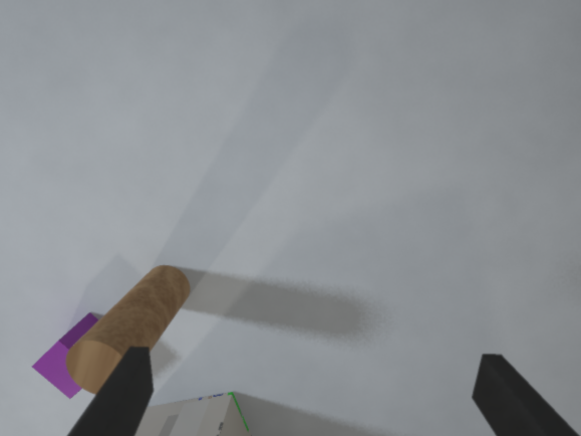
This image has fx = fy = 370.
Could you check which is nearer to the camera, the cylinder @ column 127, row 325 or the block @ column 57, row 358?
cylinder
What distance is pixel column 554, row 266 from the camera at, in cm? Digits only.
19.9
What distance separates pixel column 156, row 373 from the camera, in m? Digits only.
0.244
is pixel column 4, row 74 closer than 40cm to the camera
Yes.
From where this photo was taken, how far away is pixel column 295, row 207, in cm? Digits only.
20.2
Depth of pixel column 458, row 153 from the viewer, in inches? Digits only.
7.3
